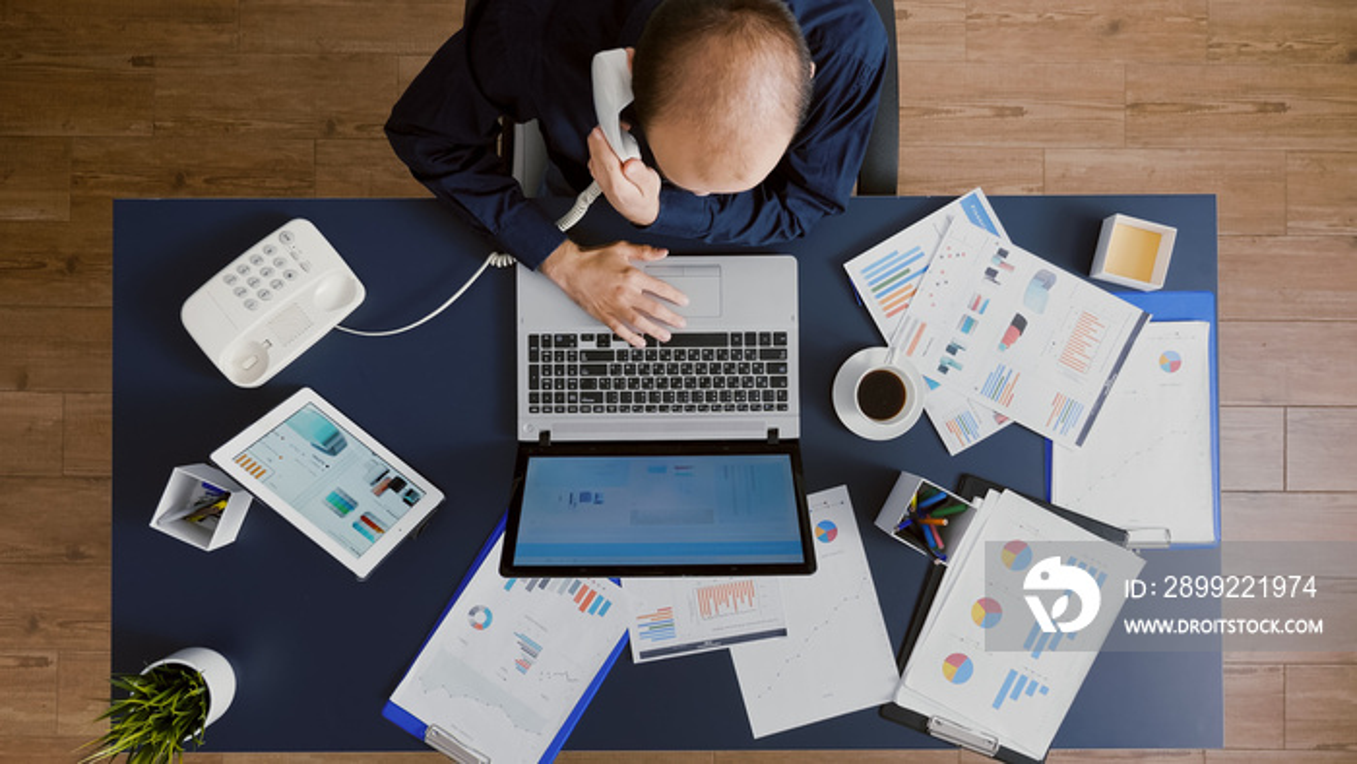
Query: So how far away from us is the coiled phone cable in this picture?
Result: Roughly 4.4 feet.
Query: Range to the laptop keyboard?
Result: Roughly 4.3 feet.
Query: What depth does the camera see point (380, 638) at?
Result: Roughly 4.4 feet.
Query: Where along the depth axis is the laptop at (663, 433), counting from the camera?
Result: Roughly 4.3 feet.
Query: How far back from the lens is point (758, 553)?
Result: Roughly 3.8 feet.
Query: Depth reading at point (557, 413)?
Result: Roughly 4.3 feet.
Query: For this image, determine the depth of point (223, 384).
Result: Roughly 4.4 feet.
